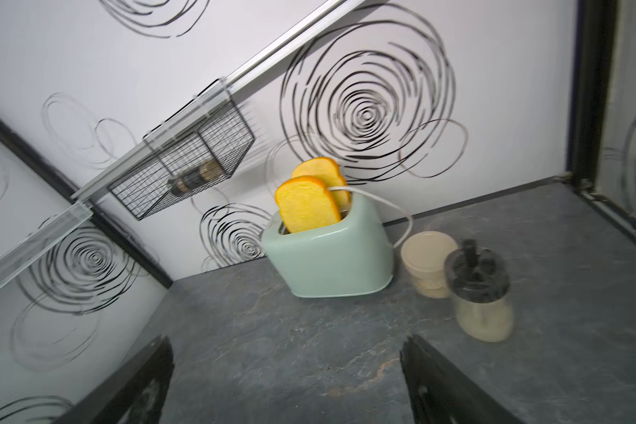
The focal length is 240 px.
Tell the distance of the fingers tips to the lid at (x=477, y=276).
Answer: Around 10.9 in to the lid at (x=477, y=276).
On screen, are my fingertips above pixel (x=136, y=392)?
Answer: Yes.
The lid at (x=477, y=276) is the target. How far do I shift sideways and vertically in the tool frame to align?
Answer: Move the gripper 8.4 in right and 3.7 in down.
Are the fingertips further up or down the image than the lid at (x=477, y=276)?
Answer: The fingertips are further down in the image.
